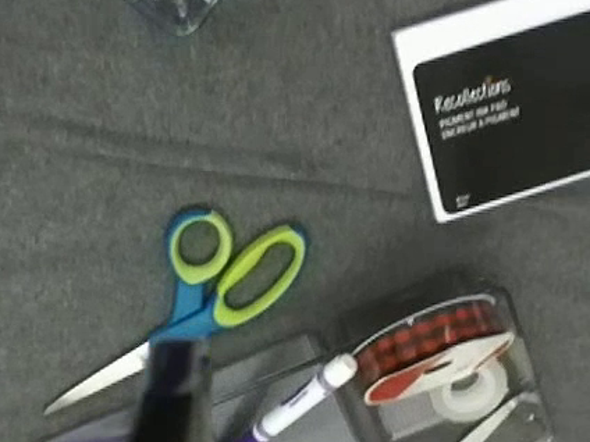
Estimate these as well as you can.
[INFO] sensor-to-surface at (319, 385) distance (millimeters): 613
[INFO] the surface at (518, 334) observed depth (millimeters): 674
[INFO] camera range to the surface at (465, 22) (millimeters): 606
